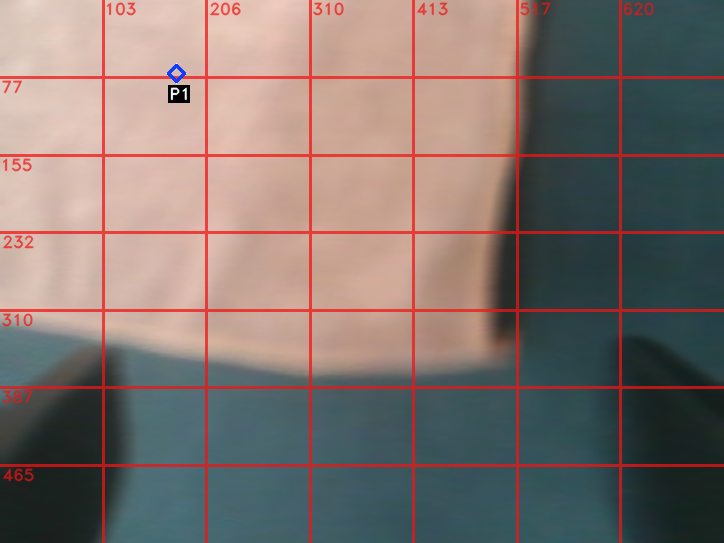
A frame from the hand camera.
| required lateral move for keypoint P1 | left |
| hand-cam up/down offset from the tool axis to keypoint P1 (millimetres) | 24 up |
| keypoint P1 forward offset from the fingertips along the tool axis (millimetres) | 115 |
